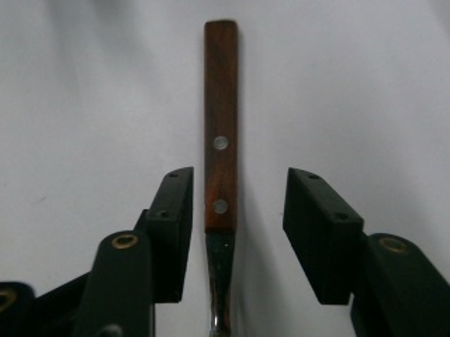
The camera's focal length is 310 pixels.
How wide is the knife handle, so I know how far to open the claw? Answer: Approximately 1.4 centimeters.
